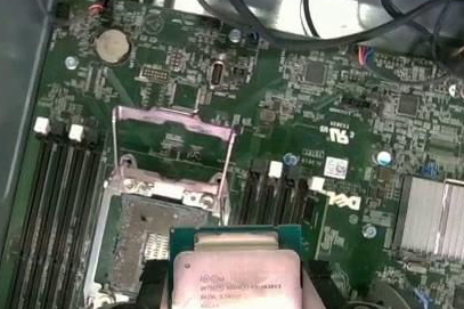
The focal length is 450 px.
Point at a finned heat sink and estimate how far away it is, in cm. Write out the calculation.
Position in the image: (439, 217)
Edges: (435, 256), (447, 182)
Size in pixels = √((447 - 435)² + (256 - 182)²) = 75 px
Actual size ≈ 4.2 cm
Distance from the camera = focal length · actual size / size in pixels = 450 · 4.2 / 75 = 25.2 cm
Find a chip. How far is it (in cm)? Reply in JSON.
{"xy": [230, 298], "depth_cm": 15.0}
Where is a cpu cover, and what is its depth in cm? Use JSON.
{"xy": [170, 141], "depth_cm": 27.1}
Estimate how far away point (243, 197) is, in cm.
26.4
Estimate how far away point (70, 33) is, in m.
0.28
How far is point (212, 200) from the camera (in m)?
0.26
